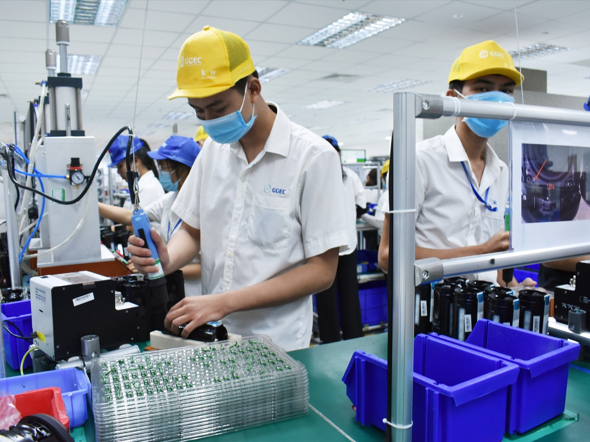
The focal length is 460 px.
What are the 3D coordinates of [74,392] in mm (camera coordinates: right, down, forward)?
(-407, 317, 858)

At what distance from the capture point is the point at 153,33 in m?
5.28

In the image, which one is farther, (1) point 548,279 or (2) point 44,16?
(2) point 44,16

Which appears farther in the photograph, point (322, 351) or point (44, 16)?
point (44, 16)

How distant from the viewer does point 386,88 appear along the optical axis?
864cm

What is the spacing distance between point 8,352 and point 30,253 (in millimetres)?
1132

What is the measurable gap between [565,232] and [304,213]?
27.1 inches

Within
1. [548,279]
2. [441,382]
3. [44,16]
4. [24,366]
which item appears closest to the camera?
[441,382]

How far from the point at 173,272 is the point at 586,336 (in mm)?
1258

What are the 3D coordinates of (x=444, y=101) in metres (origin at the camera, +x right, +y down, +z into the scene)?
(0.22, -0.18, 0.68)

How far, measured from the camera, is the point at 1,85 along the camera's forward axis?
7.28 meters

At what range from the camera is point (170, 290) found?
1621 mm

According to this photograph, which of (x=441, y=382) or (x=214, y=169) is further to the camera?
(x=214, y=169)

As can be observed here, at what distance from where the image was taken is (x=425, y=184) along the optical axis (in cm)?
160

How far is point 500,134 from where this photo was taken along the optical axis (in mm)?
4353

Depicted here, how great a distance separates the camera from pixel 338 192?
136cm

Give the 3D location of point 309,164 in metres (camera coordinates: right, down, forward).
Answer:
(0.04, -0.17, 1.36)

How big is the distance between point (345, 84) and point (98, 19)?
4.49 metres

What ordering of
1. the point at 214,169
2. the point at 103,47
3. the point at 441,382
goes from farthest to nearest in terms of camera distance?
the point at 103,47
the point at 214,169
the point at 441,382

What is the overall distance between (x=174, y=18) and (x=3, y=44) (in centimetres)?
220

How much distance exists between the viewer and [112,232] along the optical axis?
126 inches

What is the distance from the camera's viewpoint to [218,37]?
4.06 ft

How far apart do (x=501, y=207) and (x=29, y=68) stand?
6.76 m
